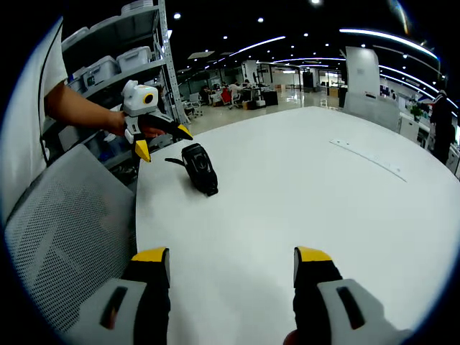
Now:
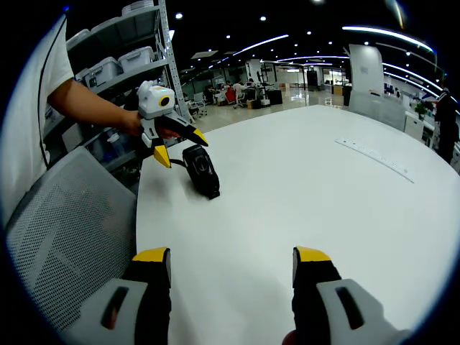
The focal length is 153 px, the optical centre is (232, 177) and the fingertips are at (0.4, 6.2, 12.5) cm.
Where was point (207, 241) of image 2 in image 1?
[206, 238]
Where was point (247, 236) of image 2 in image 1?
[244, 232]
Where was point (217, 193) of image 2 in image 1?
[215, 190]
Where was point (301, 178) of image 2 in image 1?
[296, 177]
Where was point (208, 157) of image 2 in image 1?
[207, 155]
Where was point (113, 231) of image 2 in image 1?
[111, 228]
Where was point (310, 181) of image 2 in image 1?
[304, 180]
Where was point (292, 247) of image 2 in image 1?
[292, 247]
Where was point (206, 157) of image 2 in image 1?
[205, 155]
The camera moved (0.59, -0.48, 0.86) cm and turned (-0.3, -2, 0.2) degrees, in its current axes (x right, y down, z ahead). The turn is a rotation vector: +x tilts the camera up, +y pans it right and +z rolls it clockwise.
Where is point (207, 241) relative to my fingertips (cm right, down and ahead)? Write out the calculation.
Match in image 1: (206, 238)
Lens distortion: small
Corrected for the turn = (206, 238) rotated by (0.3, 2, -0.2) degrees = (212, 237)
Disparity in x = 212 - 207 = 5 px, too small to triangulate
Depth by eye ≈ 20.8 cm
Right of the camera ≈ -3.7 cm
Down from the camera ≈ 9.5 cm
Offset = (right, down, depth) - fingertips = (-3.7, 9.5, 20.8) - (0.4, 6.2, 12.5) = (-4.1, 3.3, 8.3) cm
Between the fingers? no
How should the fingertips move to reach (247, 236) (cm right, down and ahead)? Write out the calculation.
Match in image 1: (244, 232)
Lens distortion: small
Corrected for the turn = (244, 232) rotated by (0.3, 2, -0.2) degrees = (250, 231)
Disparity in y = 231 - 236 = -5 px, too small to triangulate
Depth by eye ≈ 20.6 cm
Right of the camera ≈ 2.1 cm
Down from the camera ≈ 8.4 cm
Offset = (right, down, depth) - fingertips = (2.1, 8.4, 20.6) - (0.4, 6.2, 12.5) = (1.7, 2.2, 8.1) cm
Between the fingers? no
